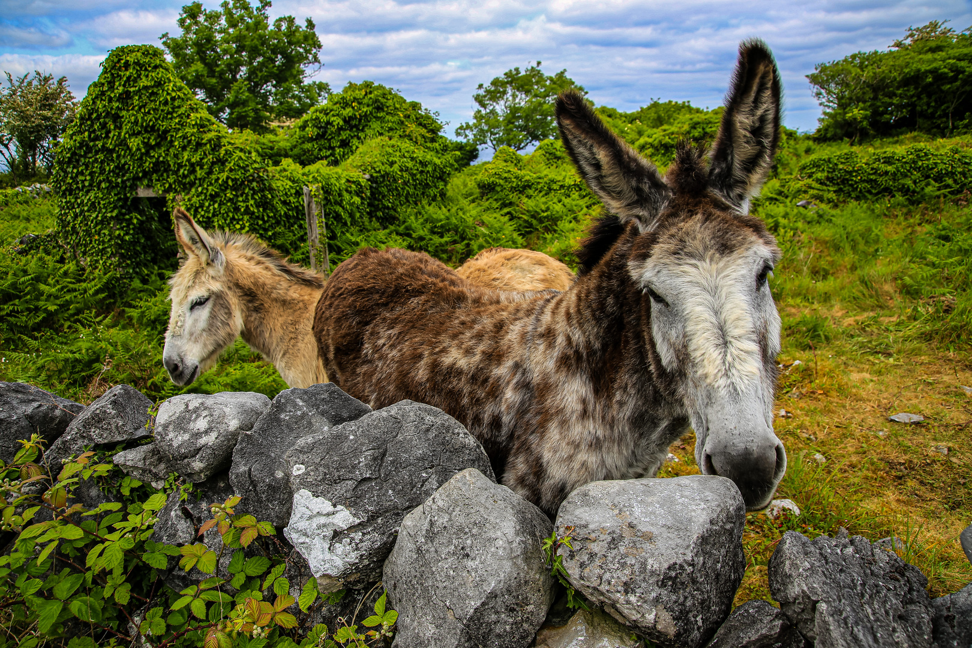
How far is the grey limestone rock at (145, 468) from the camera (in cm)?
236.1
